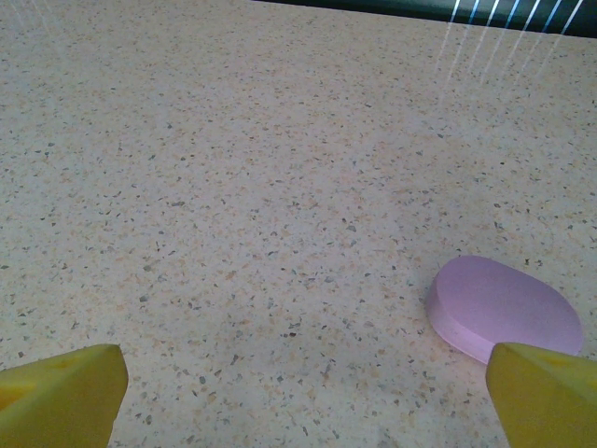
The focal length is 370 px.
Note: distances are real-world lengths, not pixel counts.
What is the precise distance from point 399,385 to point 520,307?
6.0cm

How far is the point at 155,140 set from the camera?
0.247 metres

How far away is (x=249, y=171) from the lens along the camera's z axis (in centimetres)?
23.0

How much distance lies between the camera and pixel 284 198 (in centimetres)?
21.7

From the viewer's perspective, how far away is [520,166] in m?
0.237

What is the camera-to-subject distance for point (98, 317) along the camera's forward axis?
6.69 inches

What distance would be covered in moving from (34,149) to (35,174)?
0.080 feet

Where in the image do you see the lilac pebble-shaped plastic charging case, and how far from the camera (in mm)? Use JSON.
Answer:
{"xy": [504, 313], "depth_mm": 150}

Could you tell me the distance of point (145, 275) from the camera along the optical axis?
0.184 metres

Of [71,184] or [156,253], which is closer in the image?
[156,253]

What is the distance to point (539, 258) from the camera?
194mm

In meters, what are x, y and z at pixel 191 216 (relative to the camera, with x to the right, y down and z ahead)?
(-0.061, -0.007, 0.207)

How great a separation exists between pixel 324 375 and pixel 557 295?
106mm

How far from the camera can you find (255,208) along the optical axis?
0.212 m

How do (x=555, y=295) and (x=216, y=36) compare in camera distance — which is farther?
(x=216, y=36)

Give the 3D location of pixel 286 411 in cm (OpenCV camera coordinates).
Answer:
(-0.5, 7.4, 14.7)

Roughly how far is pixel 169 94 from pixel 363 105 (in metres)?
0.148

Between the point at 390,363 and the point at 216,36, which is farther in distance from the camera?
the point at 216,36
